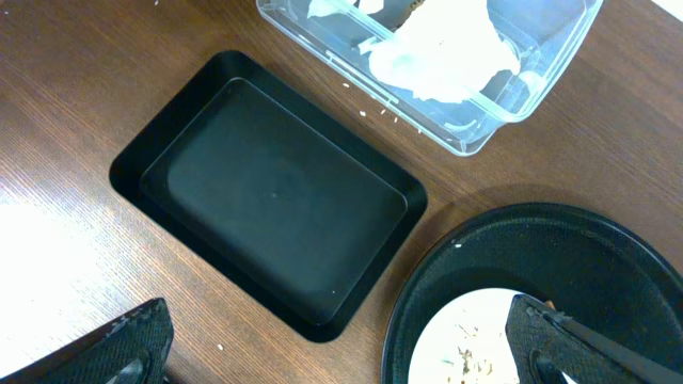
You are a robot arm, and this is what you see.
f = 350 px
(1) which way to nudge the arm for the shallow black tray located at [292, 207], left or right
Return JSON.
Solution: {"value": "left"}
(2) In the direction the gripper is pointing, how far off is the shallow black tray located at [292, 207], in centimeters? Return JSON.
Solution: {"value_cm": 25.8}
